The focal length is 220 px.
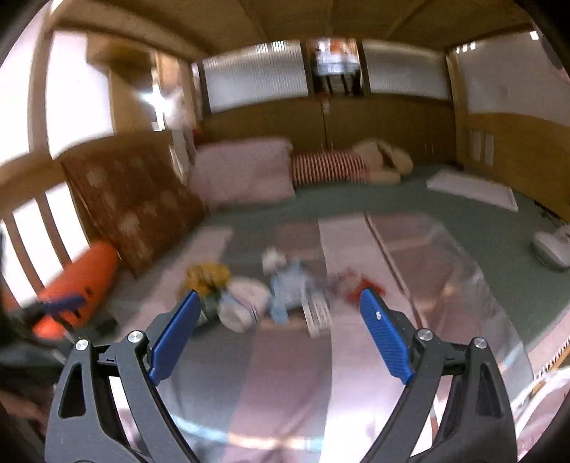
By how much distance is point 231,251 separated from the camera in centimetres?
58.7

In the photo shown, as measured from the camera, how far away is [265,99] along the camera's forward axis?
1.289 meters

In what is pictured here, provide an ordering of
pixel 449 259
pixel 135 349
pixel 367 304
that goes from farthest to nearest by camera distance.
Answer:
pixel 449 259, pixel 367 304, pixel 135 349

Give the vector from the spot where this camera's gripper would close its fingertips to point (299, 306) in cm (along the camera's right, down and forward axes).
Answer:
(2.9, 9.8, 25.0)

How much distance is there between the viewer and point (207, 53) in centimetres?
99.5

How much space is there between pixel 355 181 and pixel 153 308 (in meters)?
0.977

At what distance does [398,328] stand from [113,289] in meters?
0.671

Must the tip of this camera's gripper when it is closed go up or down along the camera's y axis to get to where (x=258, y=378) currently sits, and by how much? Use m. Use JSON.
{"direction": "down", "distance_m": 0.167}

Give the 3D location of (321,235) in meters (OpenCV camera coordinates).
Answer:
(0.107, 0.011, 0.599)

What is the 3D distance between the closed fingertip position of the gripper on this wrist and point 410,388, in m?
0.093

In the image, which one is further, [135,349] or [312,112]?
[312,112]

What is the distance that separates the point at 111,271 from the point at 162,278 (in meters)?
0.165

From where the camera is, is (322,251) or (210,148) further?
(210,148)

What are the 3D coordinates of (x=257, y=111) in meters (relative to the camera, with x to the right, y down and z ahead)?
(-0.166, -0.785, 1.274)

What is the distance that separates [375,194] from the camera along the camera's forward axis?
0.850 m

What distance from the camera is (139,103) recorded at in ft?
6.381

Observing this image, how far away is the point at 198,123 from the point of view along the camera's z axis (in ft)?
4.249

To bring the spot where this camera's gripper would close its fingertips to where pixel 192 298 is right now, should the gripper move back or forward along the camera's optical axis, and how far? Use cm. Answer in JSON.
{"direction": "back", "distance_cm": 2.5}

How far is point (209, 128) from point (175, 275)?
1.185m

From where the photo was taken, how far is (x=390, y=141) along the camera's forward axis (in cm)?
125.3

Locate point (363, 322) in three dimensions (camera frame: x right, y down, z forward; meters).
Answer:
(0.131, 0.148, 0.319)

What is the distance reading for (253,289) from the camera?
0.382m

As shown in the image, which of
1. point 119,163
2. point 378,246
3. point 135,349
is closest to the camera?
point 135,349

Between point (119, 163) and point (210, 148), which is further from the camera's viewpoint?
point (210, 148)

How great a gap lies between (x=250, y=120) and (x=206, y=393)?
1.436 m

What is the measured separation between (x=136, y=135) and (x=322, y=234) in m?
0.857

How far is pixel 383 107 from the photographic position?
1.167 meters
